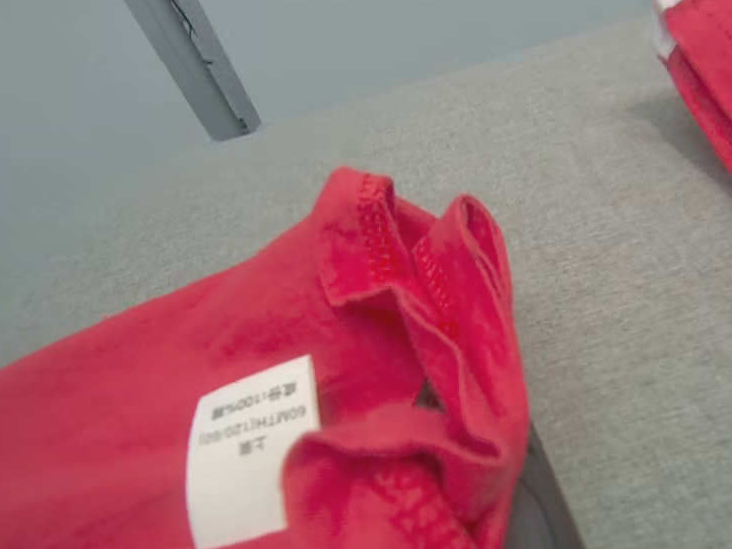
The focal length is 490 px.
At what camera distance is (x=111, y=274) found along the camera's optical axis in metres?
0.213

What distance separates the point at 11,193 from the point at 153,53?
0.825ft

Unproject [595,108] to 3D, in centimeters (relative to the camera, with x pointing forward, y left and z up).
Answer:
(20.1, -9.5, 7.0)

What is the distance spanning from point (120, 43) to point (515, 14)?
0.401 meters

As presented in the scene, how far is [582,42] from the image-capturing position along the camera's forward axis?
10.27 inches

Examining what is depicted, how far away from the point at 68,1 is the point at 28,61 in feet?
0.256

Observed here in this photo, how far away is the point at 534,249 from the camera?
5.80 inches

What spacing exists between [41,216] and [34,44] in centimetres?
36.0

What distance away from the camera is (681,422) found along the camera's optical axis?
3.77 inches

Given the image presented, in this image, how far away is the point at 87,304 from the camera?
0.201 metres

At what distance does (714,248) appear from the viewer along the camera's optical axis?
4.96 inches

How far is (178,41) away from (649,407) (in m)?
0.589

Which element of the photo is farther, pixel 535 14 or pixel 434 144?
pixel 535 14

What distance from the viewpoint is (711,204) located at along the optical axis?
0.454 feet

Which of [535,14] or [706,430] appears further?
[535,14]

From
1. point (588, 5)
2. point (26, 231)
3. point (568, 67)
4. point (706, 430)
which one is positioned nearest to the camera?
point (706, 430)

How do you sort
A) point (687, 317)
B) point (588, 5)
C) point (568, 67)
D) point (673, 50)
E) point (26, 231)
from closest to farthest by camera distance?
1. point (687, 317)
2. point (673, 50)
3. point (568, 67)
4. point (26, 231)
5. point (588, 5)

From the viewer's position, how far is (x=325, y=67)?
574mm

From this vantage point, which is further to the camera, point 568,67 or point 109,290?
point 568,67

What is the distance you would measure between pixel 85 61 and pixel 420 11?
13.37 inches

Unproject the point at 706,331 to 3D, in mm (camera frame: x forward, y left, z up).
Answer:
(109, -84, -13)

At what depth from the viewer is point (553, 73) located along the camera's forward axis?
241mm

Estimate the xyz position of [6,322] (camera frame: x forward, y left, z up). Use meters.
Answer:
(0.211, 0.135, -0.019)
